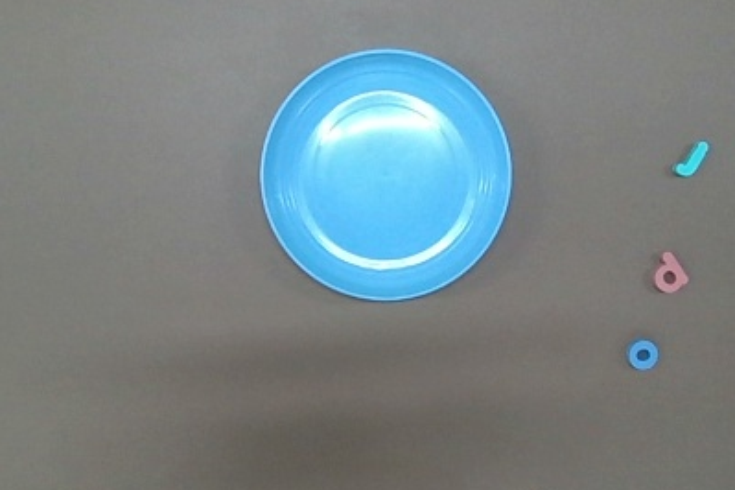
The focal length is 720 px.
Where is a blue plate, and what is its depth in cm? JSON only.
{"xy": [385, 157], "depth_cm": 58.2}
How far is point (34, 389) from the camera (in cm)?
60.3
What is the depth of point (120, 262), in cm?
59.3
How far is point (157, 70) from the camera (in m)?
0.578
